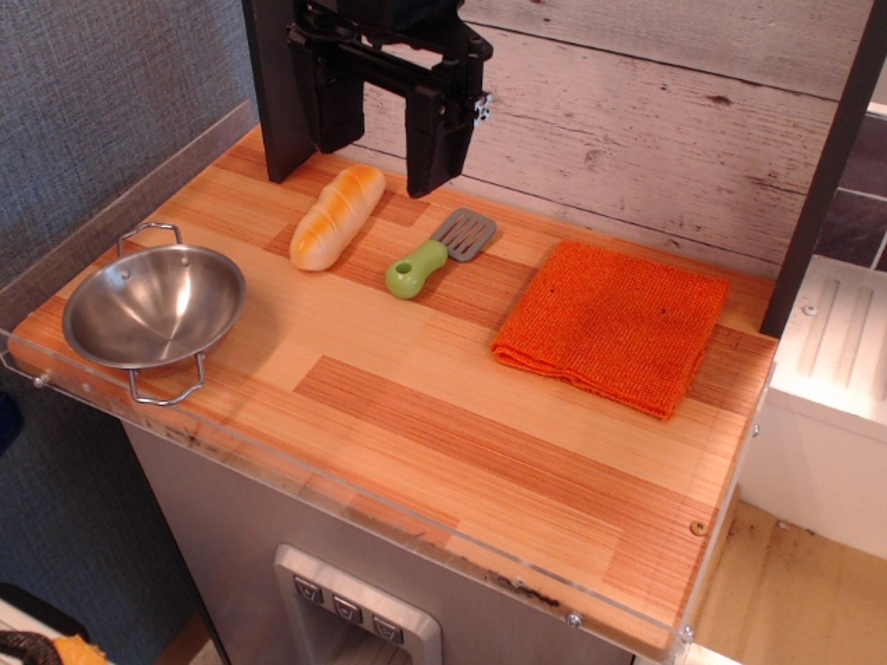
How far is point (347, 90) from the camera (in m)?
0.364
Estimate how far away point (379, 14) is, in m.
0.307
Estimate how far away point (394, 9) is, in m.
0.305
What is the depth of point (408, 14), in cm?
31.3
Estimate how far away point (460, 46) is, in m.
0.299
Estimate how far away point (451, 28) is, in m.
0.311
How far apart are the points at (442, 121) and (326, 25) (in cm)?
7.1
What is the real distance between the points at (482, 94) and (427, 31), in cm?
3.1
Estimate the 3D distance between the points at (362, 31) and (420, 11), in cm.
2.4
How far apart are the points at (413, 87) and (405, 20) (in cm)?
2.5
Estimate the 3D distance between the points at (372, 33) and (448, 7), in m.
0.035
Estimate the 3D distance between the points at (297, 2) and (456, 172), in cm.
9.5
